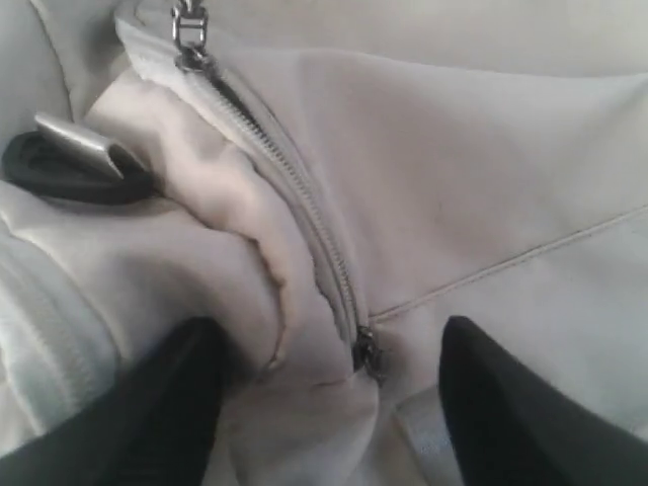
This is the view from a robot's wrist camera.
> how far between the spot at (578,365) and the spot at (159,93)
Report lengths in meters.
0.151 meters
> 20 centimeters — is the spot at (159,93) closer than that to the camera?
yes
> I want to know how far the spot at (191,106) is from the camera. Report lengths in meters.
0.134 meters
